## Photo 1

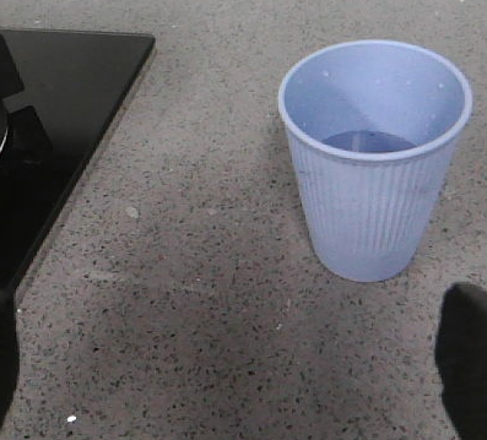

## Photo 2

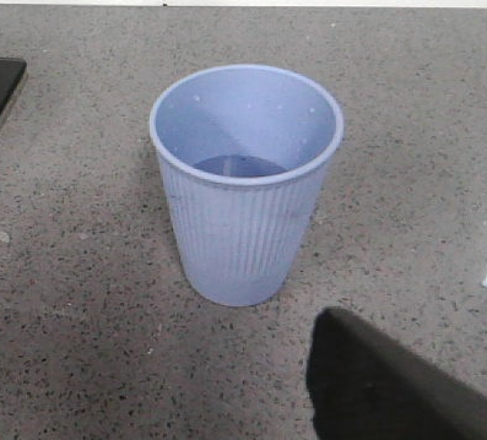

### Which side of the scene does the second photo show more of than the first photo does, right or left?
right

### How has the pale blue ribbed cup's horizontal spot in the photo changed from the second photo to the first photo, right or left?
right

